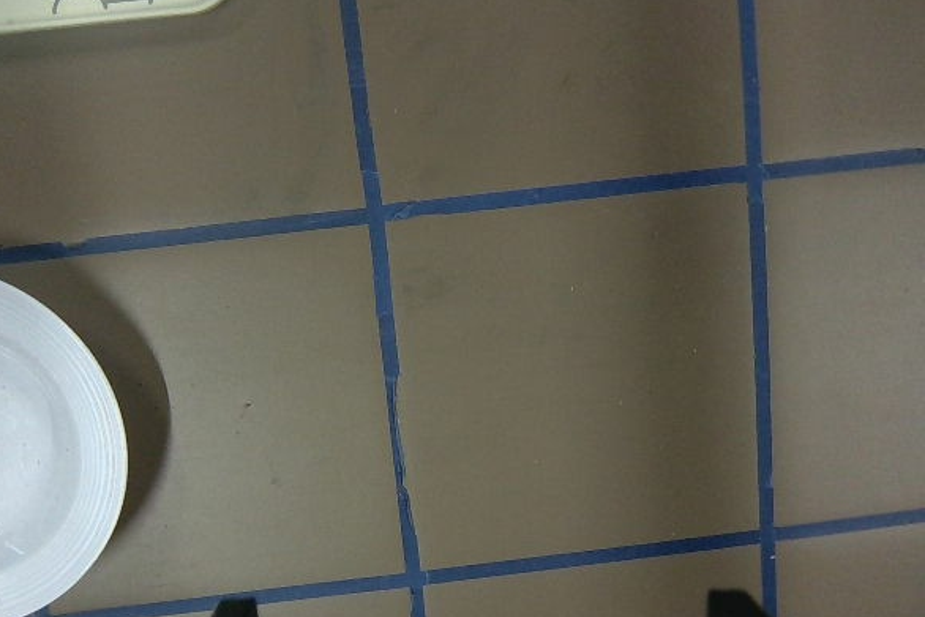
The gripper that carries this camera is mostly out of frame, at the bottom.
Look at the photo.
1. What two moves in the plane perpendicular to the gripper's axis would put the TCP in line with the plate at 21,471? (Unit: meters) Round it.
It's 0.27 meters left and 0.05 meters down.
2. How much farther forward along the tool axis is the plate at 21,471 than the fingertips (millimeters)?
The plate at 21,471 is 296 millimeters ahead.
